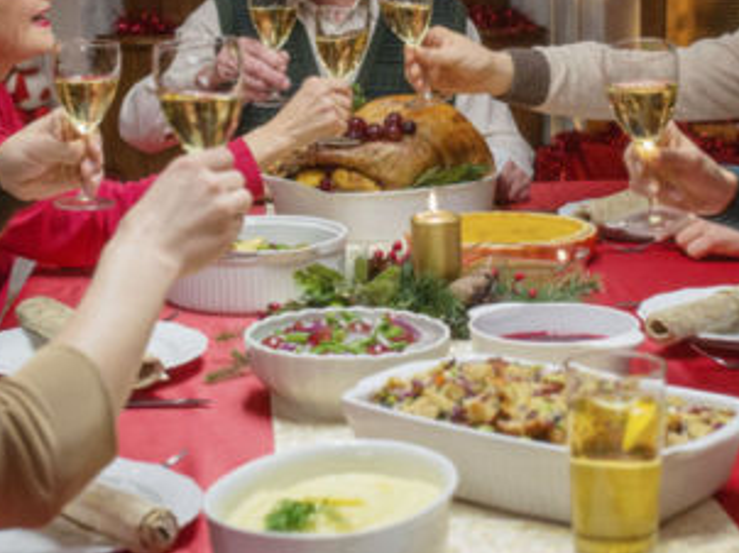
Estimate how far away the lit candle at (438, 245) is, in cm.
206.2
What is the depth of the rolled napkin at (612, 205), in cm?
276.8
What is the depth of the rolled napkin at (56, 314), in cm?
178.4
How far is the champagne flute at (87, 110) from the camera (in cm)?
190.0
